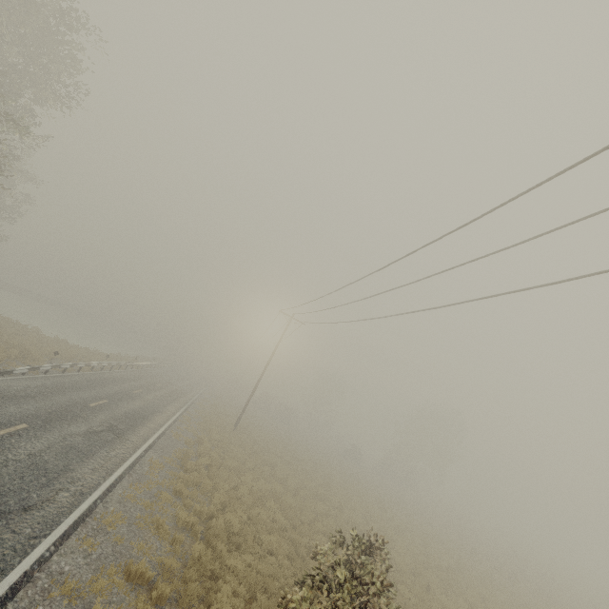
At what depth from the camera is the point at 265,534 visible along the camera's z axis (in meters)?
11.6

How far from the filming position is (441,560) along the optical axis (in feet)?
62.5

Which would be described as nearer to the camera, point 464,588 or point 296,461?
point 464,588

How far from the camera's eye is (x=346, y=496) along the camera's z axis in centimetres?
2312

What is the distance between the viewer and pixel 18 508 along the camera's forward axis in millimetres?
7133

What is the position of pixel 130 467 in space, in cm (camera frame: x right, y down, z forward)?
(-680, 639, 1192)

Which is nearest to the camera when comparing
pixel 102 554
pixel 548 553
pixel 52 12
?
pixel 102 554

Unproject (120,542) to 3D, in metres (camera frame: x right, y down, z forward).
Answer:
(-4.77, 6.18, 7.89)

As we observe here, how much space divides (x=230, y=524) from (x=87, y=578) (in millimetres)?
5350

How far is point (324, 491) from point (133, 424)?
43.8 feet

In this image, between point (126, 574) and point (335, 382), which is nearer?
point (126, 574)

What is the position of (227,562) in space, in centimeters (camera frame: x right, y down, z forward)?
(-221, 747, 880)

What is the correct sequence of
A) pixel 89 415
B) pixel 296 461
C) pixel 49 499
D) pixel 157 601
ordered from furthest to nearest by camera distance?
pixel 296 461 → pixel 89 415 → pixel 49 499 → pixel 157 601

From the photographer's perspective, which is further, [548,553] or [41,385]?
[548,553]

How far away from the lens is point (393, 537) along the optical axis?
18859mm

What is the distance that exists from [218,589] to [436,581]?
1294 cm

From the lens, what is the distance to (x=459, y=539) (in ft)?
93.3

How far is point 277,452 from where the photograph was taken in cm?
2652

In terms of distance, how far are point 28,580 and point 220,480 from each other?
9501mm

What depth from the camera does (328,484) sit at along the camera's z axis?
2469 cm
